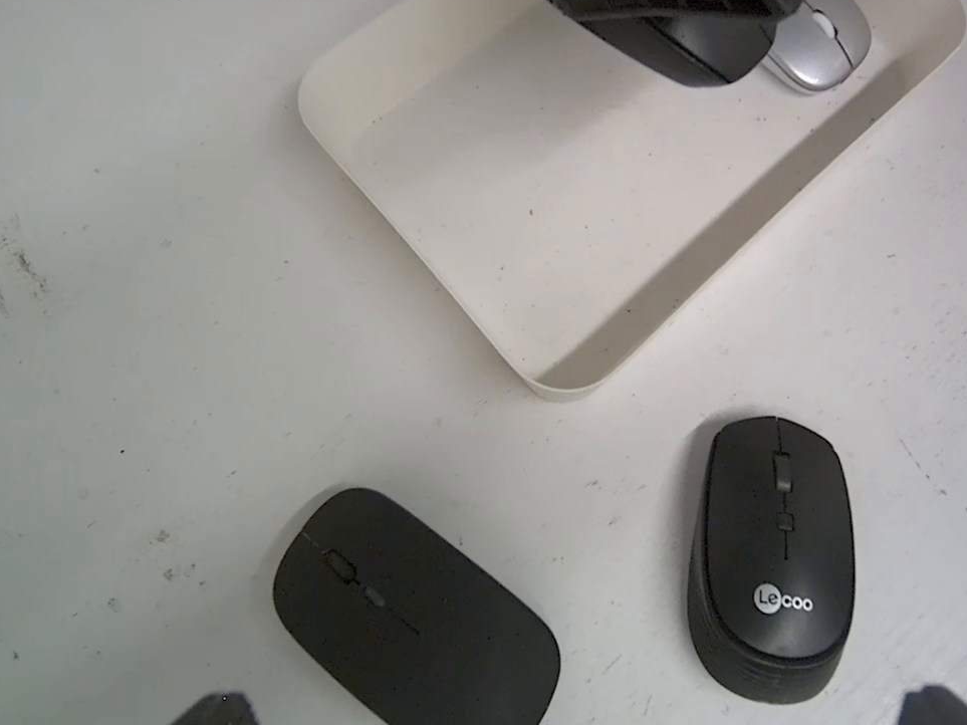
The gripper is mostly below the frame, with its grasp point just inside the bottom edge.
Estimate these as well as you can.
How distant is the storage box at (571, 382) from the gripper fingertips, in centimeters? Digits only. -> 20.1
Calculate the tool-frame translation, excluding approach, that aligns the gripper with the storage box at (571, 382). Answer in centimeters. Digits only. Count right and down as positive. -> -0.5, 6.0
